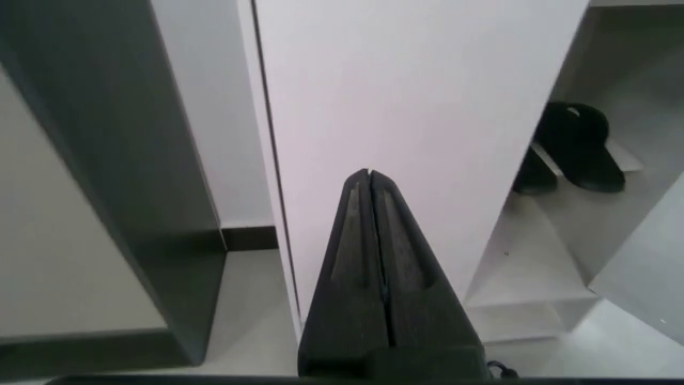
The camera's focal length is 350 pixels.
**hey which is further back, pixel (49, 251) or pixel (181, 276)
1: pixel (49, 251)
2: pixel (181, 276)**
2

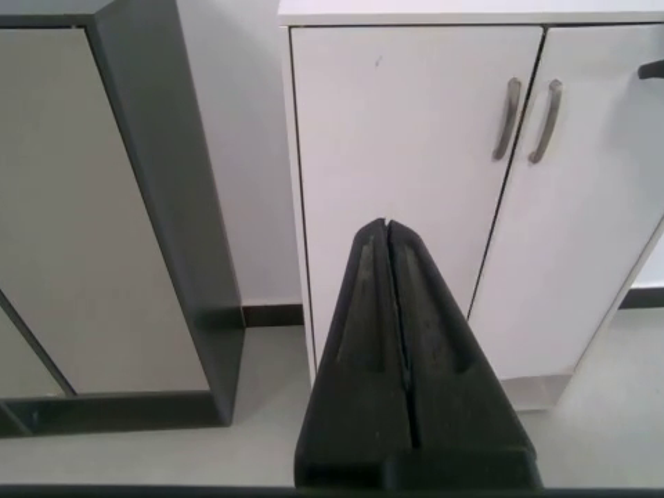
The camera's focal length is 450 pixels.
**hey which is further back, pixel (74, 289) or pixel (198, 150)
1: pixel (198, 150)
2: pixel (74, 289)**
1

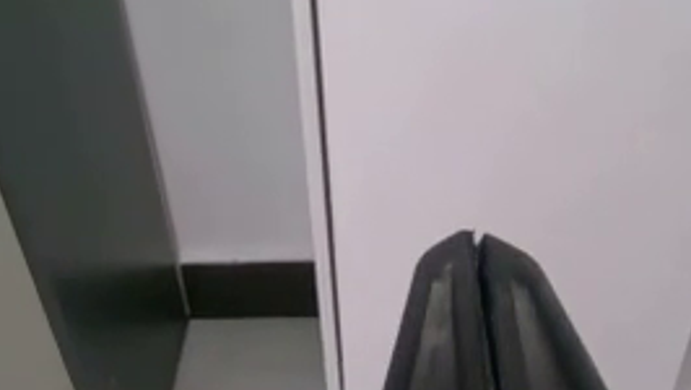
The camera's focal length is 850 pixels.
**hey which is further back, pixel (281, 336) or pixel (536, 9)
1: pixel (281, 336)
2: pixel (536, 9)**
1

